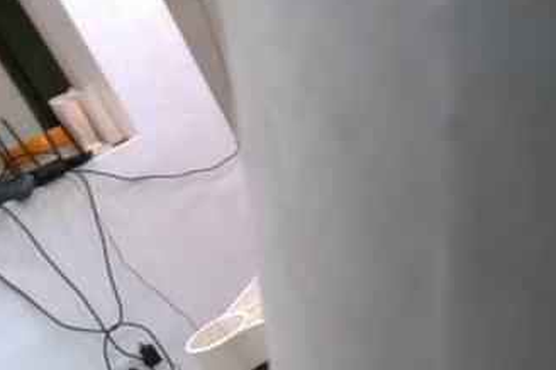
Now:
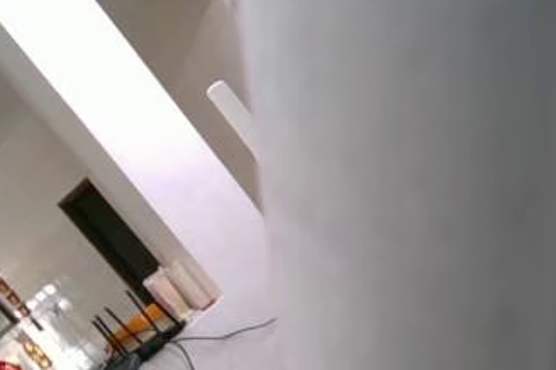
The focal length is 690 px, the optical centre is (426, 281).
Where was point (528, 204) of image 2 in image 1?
out of view
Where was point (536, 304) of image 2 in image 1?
out of view
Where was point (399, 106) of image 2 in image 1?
out of view
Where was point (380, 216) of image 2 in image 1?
out of view
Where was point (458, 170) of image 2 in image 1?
out of view
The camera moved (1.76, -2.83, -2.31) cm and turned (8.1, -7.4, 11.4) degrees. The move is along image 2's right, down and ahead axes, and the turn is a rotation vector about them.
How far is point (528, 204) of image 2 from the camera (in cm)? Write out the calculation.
In image 1: out of view, so can't triangulate
Depth by eye ≈ 4.4 cm
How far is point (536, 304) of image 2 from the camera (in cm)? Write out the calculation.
In image 1: out of view, so can't triangulate
Depth by eye ≈ 4.6 cm
